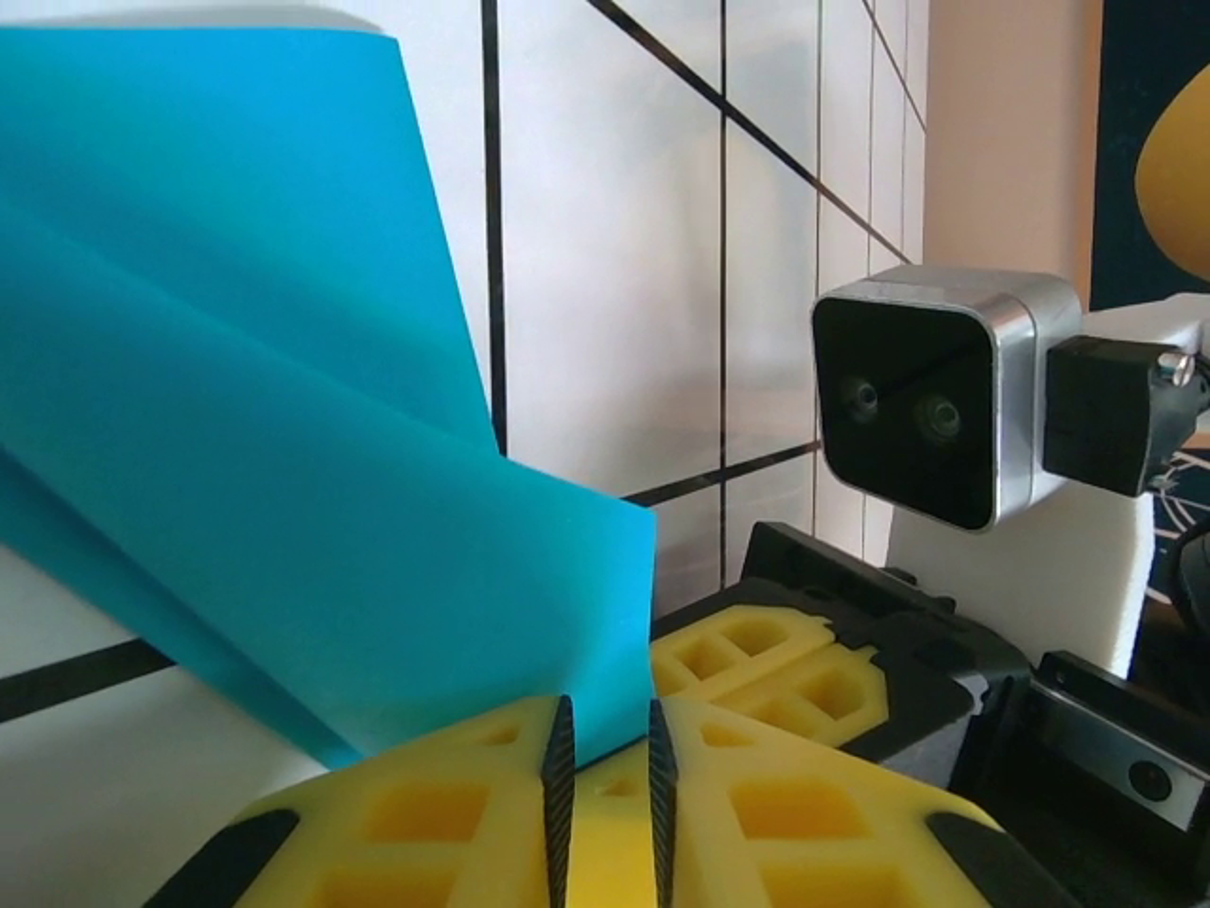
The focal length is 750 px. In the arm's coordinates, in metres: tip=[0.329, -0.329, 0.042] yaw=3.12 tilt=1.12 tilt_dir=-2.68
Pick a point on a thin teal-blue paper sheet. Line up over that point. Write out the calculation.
Thin teal-blue paper sheet: at (250, 462)
Going straight down, the gripper lands at: (420, 689)
Error right in the picture ≈ -0.032 m
Error up in the picture ≈ 0.034 m
Picture right, in the arm's axes = (cos(yaw), sin(yaw)) = (cos(3.12), sin(3.12)) = (-1.000, 0.022)
Picture up, in the arm's axes = (-sin(yaw), cos(yaw)) = (-0.022, -1.000)
Move = error right * picture right + error up * picture up = -0.032 * (-1.000, 0.022) + 0.034 * (-0.022, -1.000) = (0.031, -0.035) m
Target = tip + move = (0.329, -0.329) + (0.031, -0.035) = (0.360, -0.364) m
Length of the move = sqrt(0.031^2 + (-0.035)^2) = 0.047 m
Lined up before the move (within 0.02 m)? 0.047 >= 0.02, so no
